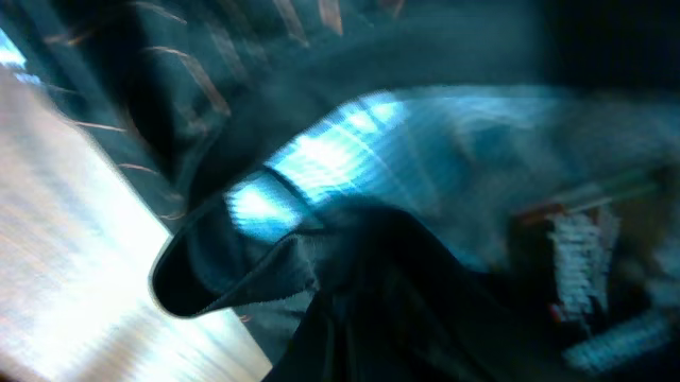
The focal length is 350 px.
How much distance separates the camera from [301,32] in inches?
4.13

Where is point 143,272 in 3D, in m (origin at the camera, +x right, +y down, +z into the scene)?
(-0.083, 0.036, 0.148)

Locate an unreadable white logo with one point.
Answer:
[575,260]

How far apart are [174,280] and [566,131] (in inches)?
6.23

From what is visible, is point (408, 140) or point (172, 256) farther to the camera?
point (172, 256)

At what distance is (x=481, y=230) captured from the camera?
124mm

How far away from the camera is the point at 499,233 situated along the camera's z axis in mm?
124

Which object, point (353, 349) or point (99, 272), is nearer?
point (353, 349)

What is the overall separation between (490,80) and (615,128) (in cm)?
4.1

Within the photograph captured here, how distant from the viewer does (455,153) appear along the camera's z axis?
115mm

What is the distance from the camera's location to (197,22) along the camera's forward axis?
0.355ft

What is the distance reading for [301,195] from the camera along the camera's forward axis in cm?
12.6

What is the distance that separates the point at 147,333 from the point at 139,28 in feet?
0.441

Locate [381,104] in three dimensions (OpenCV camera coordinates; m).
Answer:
(0.015, -0.028, 0.112)

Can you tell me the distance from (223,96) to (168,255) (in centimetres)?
7.2

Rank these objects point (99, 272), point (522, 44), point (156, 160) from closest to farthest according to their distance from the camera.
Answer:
point (522, 44)
point (156, 160)
point (99, 272)

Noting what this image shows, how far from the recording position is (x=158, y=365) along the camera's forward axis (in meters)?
0.170

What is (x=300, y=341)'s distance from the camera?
2.56 inches
